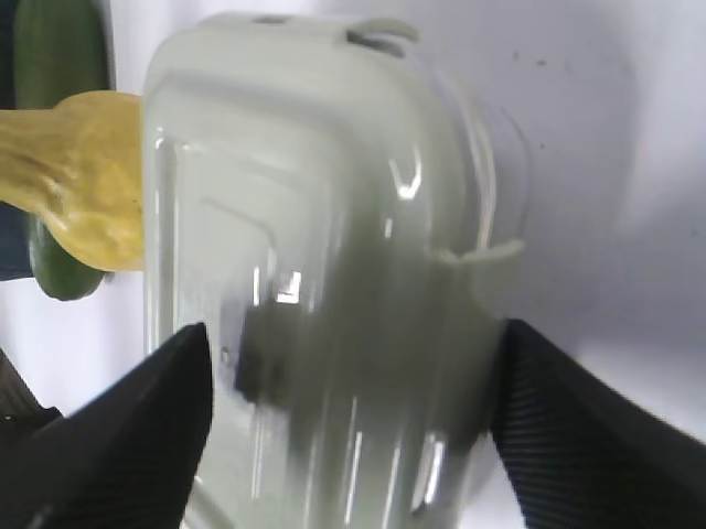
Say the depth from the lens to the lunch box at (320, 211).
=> about 92 mm
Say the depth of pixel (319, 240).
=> about 93 mm
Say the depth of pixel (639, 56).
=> about 110 mm
